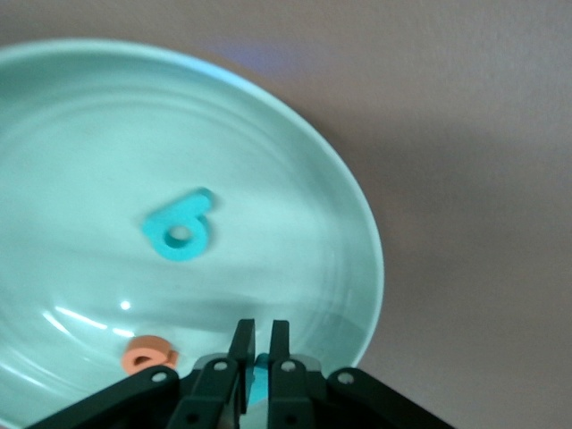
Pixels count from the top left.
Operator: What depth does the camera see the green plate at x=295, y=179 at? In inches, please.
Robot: 5.4 inches
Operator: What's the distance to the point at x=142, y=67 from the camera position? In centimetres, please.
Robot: 10.8 centimetres
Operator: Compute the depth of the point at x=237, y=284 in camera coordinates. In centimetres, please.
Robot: 16.5 centimetres
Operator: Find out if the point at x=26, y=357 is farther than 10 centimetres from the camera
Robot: Yes
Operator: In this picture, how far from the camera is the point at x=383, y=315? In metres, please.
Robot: 0.186 metres
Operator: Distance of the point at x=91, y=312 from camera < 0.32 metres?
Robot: Yes
